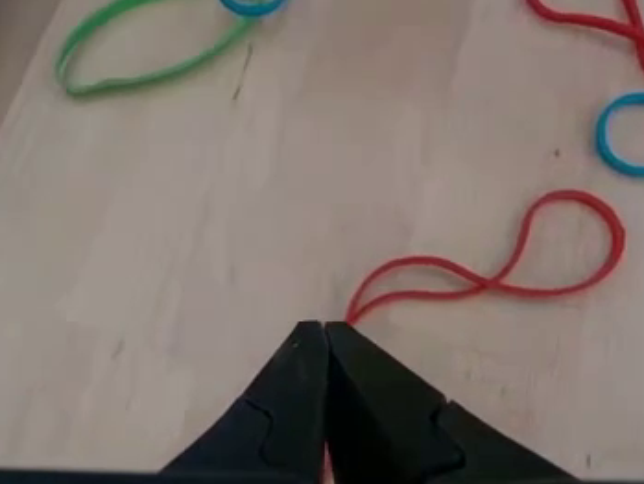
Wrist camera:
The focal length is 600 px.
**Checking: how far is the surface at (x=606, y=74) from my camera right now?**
20.0 cm

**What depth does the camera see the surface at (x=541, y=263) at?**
18.1 cm

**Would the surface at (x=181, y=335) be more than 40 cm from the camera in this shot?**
No

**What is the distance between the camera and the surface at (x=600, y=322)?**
17.6 cm

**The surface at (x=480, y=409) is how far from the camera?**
16.8 cm

